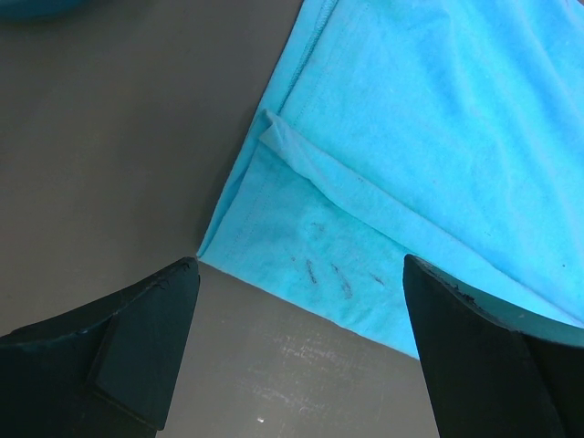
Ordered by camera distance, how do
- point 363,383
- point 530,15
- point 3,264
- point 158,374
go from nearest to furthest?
point 158,374
point 3,264
point 363,383
point 530,15

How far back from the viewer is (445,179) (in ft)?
0.80

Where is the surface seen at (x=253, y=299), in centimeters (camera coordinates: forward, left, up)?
(21.0, 2.6, -4.7)

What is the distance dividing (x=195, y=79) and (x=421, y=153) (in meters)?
0.15

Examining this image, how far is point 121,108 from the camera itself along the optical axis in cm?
18.9

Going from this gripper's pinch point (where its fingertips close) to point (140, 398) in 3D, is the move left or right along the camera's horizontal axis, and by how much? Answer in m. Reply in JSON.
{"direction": "left", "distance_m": 0.044}

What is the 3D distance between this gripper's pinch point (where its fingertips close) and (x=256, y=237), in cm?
6.4

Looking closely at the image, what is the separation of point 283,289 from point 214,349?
0.169 ft

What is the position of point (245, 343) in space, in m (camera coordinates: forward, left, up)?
(0.209, 0.030, -0.073)

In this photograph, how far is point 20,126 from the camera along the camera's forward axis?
0.580 feet

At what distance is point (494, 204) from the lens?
0.832 feet

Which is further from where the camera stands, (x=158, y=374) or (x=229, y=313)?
(x=229, y=313)

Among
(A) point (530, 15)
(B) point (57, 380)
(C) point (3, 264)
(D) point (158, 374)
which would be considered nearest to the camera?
(B) point (57, 380)

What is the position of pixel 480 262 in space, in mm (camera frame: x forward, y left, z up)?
(251, -130, -30)

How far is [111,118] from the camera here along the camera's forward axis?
0.617 feet

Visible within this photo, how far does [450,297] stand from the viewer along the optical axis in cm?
10.0

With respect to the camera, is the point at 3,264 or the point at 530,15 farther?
the point at 530,15

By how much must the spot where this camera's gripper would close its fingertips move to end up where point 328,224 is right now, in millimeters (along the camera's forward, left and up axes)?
(71, -19, 16)

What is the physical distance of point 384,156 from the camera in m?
0.23

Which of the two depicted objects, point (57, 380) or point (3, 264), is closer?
point (57, 380)

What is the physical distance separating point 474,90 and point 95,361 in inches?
10.62

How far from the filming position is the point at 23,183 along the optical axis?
0.18 metres

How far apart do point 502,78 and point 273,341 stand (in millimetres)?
242

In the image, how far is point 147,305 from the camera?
10.1cm

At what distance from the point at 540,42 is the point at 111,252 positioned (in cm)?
32.5

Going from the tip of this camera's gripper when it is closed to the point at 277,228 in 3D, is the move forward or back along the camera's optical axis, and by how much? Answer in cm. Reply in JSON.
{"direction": "forward", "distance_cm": 6.2}

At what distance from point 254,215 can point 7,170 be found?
12.5 centimetres
